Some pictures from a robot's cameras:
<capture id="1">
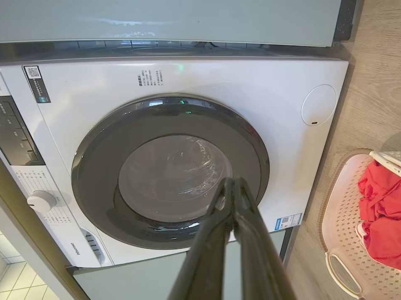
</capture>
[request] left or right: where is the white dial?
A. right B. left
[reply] B
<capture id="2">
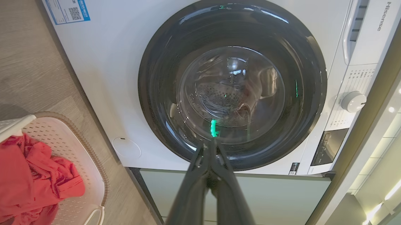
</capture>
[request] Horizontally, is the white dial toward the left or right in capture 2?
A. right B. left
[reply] A
